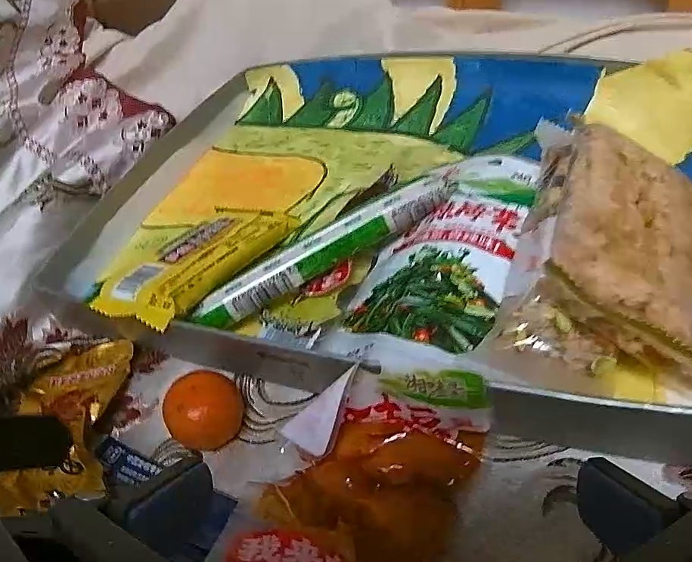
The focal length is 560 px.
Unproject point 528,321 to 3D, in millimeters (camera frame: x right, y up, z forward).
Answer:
(60, -13, 179)

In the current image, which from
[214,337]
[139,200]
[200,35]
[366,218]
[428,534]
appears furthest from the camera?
[200,35]

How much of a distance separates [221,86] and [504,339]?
33.5 centimetres

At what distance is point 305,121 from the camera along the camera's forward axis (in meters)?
0.397

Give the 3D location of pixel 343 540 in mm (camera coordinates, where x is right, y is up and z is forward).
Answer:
(-1, -62, 125)

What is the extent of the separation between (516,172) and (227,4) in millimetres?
312

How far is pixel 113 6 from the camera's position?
56.9 cm

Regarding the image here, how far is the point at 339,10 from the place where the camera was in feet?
1.364

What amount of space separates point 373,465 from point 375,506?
0.045 ft

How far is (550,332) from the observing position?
174mm

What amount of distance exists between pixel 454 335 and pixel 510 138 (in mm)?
170

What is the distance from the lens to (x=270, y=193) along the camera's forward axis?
34.5 centimetres

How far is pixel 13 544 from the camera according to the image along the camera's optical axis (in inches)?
2.59

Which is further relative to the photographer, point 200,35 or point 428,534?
point 200,35

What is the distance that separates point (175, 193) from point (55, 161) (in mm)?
95

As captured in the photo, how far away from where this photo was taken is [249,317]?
262 millimetres

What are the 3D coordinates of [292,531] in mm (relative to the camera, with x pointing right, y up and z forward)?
(-13, -54, 115)

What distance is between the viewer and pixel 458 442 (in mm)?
180

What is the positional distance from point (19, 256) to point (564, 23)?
417 mm

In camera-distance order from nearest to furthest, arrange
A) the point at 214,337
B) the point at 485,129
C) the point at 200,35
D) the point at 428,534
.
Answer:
the point at 428,534
the point at 214,337
the point at 485,129
the point at 200,35

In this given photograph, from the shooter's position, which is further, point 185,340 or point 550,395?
point 185,340

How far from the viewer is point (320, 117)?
0.392m

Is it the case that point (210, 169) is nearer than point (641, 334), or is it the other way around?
point (641, 334)
